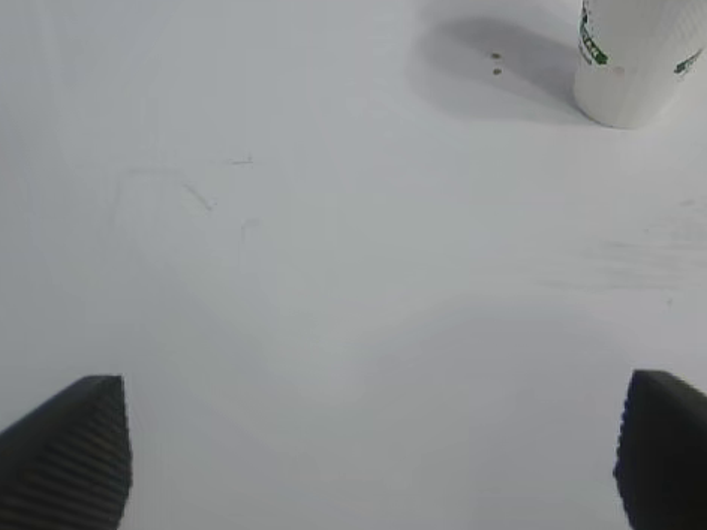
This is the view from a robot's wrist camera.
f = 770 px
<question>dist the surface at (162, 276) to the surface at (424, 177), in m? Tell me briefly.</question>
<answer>About 0.155 m, straight-line.</answer>
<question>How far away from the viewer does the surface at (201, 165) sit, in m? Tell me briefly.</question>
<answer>Somewhere near 0.457 m.</answer>
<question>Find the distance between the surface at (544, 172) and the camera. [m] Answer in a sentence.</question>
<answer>It's about 0.435 m away.</answer>
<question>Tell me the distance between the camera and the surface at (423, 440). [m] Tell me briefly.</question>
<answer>0.356 m from the camera.</answer>
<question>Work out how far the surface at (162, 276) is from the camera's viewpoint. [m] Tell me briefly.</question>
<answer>Roughly 0.416 m.</answer>
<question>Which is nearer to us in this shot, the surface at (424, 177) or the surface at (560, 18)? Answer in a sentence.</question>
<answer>It looks like the surface at (424, 177) is nearer.</answer>
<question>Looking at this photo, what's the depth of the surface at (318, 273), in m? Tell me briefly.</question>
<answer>About 0.409 m from the camera.</answer>
